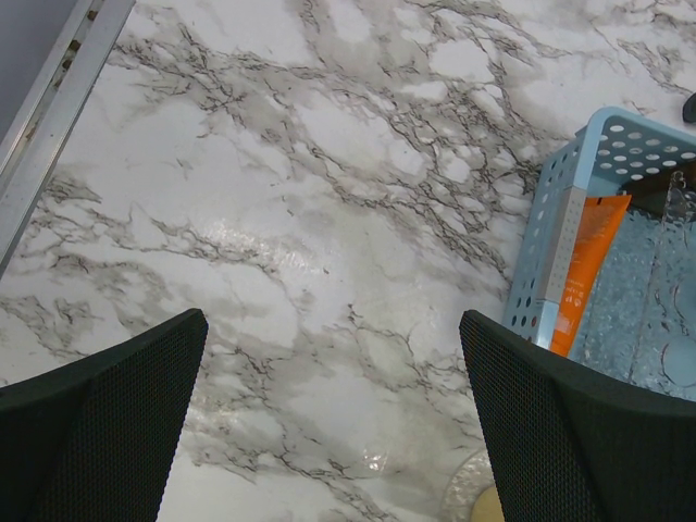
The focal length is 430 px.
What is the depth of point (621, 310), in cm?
35.9
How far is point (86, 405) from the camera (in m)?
0.085
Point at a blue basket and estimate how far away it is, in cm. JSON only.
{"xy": [622, 146], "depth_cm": 32.3}
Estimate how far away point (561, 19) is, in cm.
38.8
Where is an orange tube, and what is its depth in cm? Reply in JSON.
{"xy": [603, 214], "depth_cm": 32.4}
